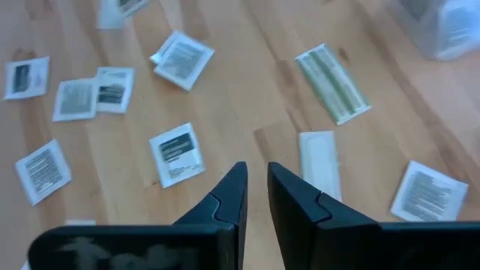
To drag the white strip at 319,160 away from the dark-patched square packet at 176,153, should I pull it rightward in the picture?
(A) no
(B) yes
(B)
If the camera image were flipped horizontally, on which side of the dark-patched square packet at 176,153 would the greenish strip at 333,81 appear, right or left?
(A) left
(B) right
(A)
